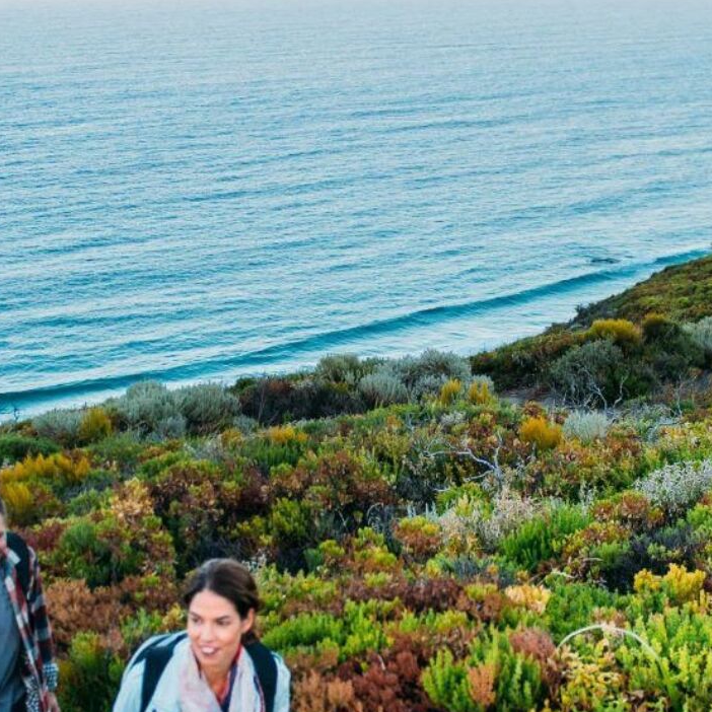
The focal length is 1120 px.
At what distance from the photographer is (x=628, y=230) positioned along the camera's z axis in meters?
58.1

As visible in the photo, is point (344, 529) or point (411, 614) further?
point (344, 529)

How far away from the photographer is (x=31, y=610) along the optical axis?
5081 millimetres

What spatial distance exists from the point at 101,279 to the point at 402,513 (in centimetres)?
4138

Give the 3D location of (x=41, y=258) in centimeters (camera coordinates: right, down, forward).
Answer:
(-1427, -444, 5063)

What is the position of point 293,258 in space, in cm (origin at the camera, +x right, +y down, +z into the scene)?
(-292, -458, 5224)

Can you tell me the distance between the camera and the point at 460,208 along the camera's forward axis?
61.2 m

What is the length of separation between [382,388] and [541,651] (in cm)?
1143

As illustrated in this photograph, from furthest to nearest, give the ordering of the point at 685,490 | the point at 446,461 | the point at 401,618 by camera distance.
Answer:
1. the point at 446,461
2. the point at 685,490
3. the point at 401,618

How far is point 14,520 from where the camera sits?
10509 mm

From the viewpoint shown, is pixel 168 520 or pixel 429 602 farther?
pixel 168 520

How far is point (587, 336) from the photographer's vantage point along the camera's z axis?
67.5ft

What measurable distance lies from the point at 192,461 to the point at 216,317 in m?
33.8

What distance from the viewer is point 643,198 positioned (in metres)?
65.1

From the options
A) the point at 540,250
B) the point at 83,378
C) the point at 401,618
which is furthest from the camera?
the point at 540,250

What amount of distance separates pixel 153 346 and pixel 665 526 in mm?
34858

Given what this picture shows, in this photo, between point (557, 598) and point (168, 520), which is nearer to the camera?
point (557, 598)

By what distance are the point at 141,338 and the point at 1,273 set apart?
10313 millimetres

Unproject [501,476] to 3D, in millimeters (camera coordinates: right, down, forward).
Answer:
(1245, 1027, 9548)

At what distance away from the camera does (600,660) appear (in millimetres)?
4996

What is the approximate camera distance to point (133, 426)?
614 inches

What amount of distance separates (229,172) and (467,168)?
50.1ft

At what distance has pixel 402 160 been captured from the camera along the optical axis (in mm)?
74217
